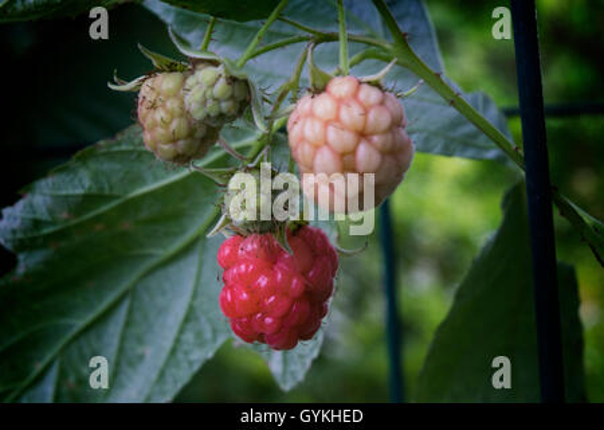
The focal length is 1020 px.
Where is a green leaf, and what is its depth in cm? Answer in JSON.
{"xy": [499, 323], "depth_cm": 22.3}
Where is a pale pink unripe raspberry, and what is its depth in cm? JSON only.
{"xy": [350, 139], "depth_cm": 14.5}
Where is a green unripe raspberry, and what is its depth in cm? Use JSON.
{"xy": [172, 120], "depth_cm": 15.9}
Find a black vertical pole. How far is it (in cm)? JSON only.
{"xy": [391, 303], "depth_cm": 24.0}
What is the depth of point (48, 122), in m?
0.29
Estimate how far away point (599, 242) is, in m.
0.17
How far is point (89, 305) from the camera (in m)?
0.22
